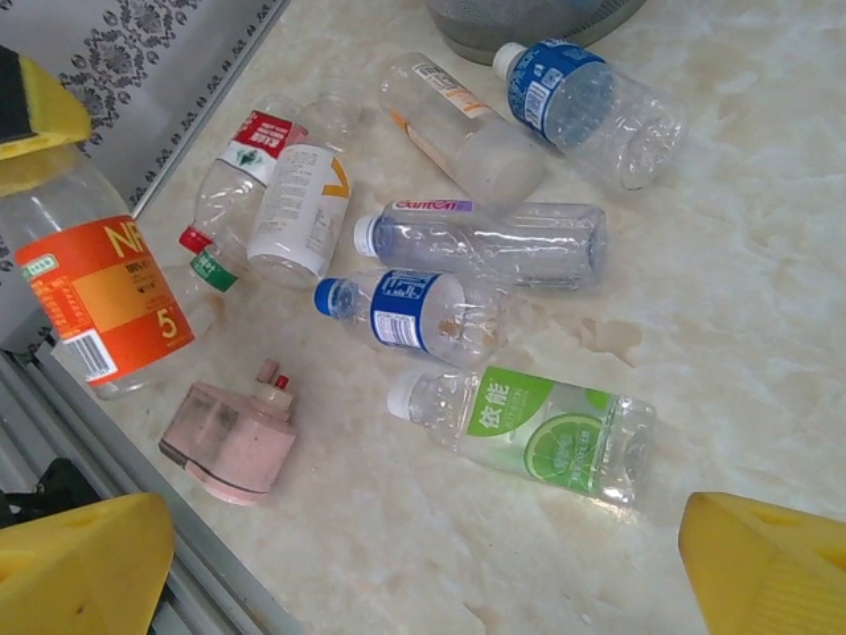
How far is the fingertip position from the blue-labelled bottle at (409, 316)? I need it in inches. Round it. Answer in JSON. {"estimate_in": 10}
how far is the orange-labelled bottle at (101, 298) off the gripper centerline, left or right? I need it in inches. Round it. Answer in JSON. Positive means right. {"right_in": -6}
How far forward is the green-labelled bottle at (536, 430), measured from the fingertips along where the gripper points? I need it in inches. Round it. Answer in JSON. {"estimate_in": 6}
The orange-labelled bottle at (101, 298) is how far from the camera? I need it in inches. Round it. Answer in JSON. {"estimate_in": 10}
